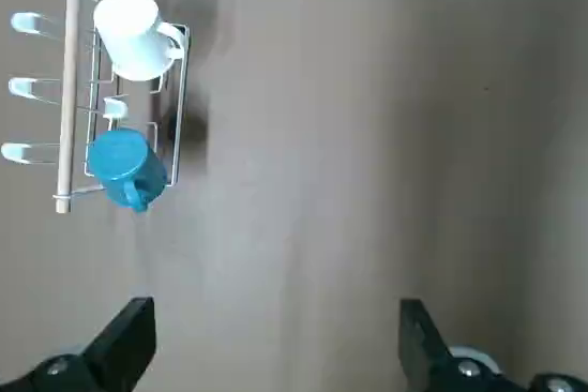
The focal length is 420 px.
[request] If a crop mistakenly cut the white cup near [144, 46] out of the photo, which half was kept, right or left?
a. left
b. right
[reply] b
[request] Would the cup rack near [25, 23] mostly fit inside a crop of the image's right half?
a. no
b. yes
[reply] a
